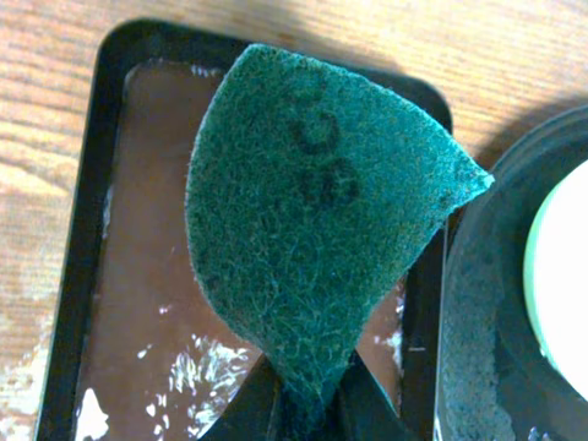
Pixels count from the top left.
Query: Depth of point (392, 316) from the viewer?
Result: The camera sees point (392, 316) at a depth of 237 mm.
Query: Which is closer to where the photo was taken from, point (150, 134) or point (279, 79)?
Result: Of point (150, 134) and point (279, 79), the camera is closer to point (279, 79).
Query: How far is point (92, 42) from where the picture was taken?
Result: Point (92, 42) appears at a camera distance of 227 mm.
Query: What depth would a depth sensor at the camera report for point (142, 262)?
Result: From the lens, point (142, 262) is about 213 mm away.
